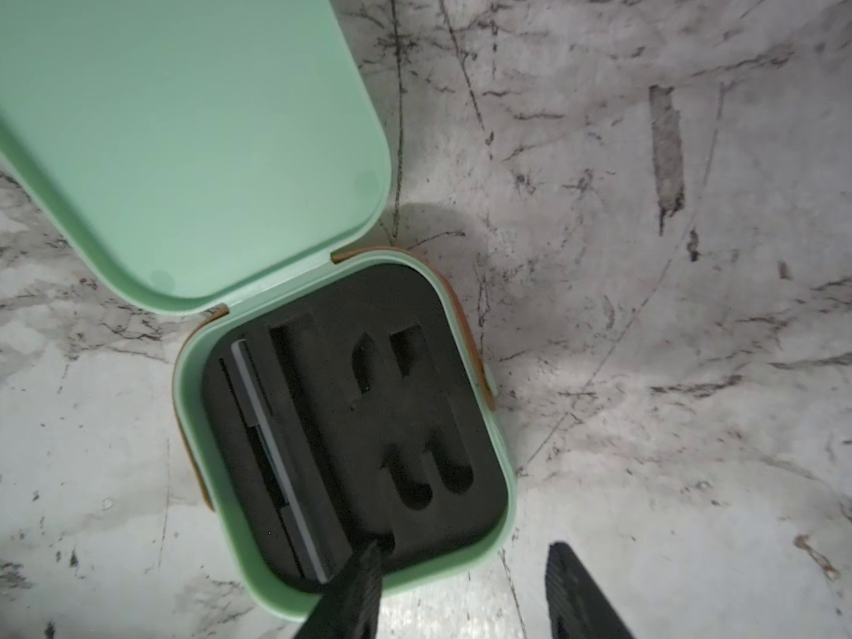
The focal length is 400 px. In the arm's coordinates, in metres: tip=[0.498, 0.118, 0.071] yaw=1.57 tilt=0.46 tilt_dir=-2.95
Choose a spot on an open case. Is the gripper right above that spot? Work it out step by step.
Open case: at (158, 134)
Going straight down, the gripper lands at: (480, 496)
Gap right in the picture ≈ -0.088 m
Gap up in the picture ≈ 0.104 m
Picture right, in the arm's axes = (cos(yaw), sin(yaw)) = (cos(1.57), sin(1.57)) = (0.001, 1.000)
Picture up, in the arm's axes = (-sin(yaw), cos(yaw)) = (-1.000, 0.001)
Move = gap right × picture right + gap up × picture up = -0.088 × (0.001, 1.000) + 0.104 × (-1.000, 0.001) = (-0.104, -0.088) m
New position = tip + move = (0.498, 0.118) + (-0.104, -0.088) = (0.394, 0.030) m
Distance to move = √((-0.104)² + (-0.088)²) = 0.136 m
Lined up (within 0.02 m)? 0.136 ≥ 0.02, so no
